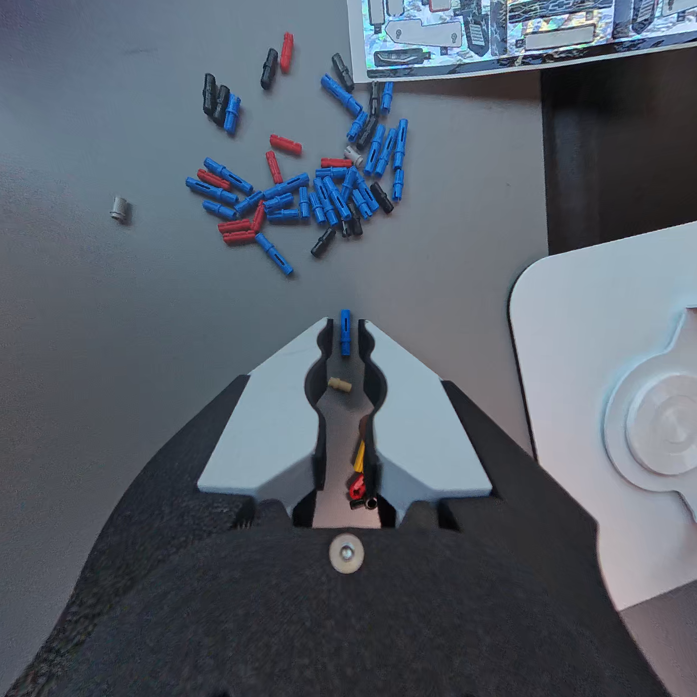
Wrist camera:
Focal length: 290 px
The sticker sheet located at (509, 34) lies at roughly 14.5 centimetres from the camera.
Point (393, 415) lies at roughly 8.1 centimetres from the camera.
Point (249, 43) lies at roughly 14.3 centimetres from the camera.
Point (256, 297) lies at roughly 15.1 centimetres from the camera.
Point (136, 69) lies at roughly 13.7 centimetres from the camera.
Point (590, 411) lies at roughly 17.5 centimetres from the camera.
